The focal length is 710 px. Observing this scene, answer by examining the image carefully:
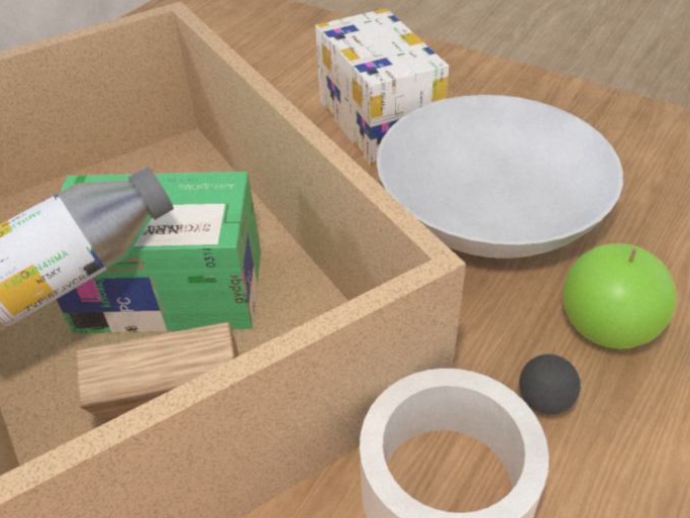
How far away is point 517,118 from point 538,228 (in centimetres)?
11.0

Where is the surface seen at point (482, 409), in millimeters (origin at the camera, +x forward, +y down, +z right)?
(411, 88, 80)

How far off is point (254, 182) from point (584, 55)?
161.7 centimetres

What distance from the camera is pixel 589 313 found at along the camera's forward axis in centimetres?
44.9

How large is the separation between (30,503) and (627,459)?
12.80 inches

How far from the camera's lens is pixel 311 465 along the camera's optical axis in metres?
0.414

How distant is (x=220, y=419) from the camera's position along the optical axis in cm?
33.6

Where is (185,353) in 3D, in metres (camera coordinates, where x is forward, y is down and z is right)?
(0.411, 0.055, -0.092)

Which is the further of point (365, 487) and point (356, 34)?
point (356, 34)

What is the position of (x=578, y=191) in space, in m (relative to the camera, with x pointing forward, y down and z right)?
(0.568, -0.055, 0.189)

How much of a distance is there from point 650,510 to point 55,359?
38.7cm

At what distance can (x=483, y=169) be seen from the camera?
0.613 m

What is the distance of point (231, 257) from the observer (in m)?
0.447

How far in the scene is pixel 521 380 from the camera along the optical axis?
1.430ft

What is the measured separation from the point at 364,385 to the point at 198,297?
0.469ft

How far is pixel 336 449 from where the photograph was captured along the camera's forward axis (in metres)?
0.419

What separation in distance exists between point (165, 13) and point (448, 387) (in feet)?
1.291

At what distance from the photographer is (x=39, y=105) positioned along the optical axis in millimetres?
579

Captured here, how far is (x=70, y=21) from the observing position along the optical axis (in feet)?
2.867
